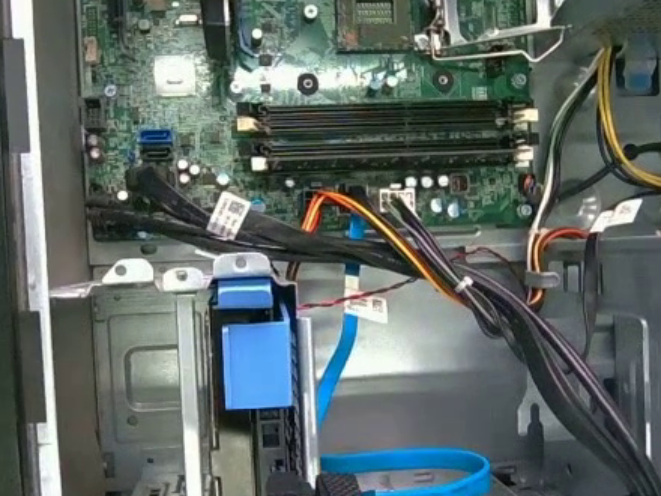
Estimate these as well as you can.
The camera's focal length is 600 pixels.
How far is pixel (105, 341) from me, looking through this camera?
about 31.8 centimeters

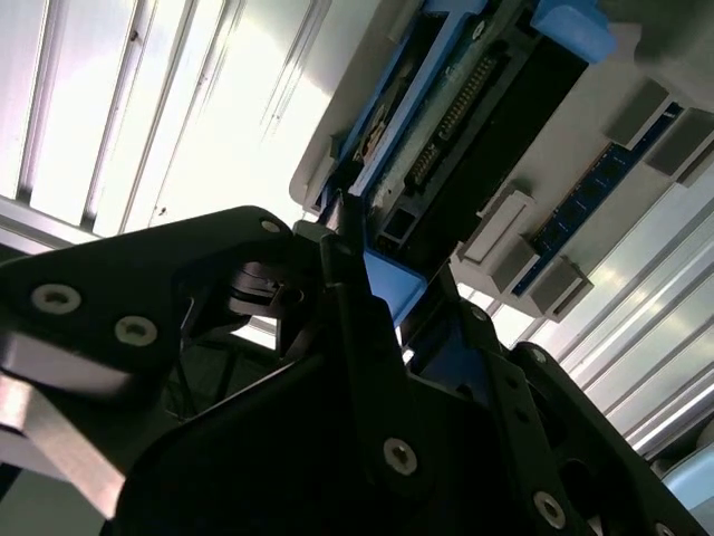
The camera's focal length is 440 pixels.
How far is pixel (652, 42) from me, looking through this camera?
about 11.8 centimeters

